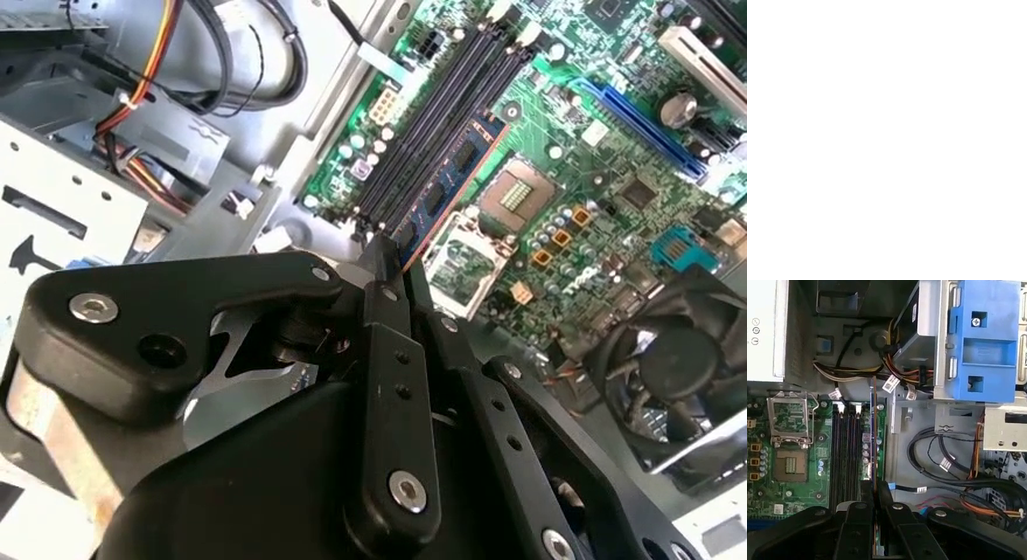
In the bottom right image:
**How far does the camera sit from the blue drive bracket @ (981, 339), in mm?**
166 mm, roughly.

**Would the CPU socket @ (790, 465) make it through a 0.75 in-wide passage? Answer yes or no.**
No

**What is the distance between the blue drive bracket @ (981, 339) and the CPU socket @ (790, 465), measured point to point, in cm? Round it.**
Around 25 cm, point to point.

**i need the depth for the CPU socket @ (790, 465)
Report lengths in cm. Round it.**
Approximately 32 cm.

